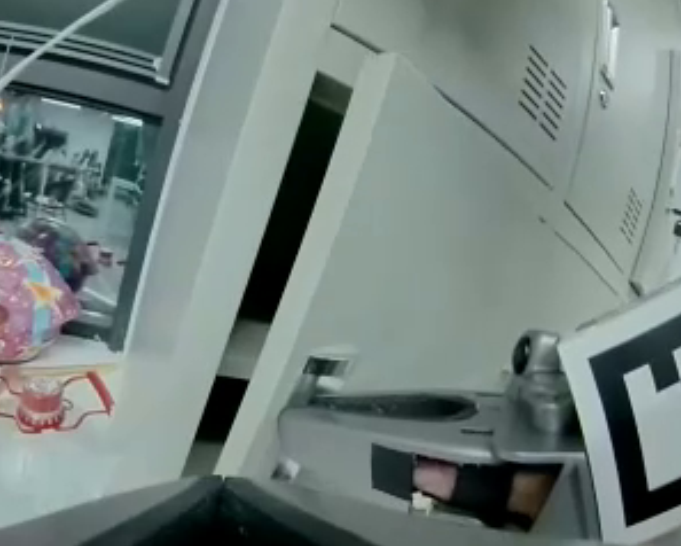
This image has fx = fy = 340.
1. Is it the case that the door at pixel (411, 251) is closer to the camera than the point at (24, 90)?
Yes.
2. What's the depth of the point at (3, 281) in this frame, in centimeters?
It's roughly 45.7 cm from the lens.
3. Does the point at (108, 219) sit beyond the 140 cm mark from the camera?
No.
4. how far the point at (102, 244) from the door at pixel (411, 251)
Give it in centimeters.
It comes to 102.9 cm.
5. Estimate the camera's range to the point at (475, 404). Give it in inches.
It's about 6.1 in away.
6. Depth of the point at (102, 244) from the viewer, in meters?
Roughly 0.891 m.
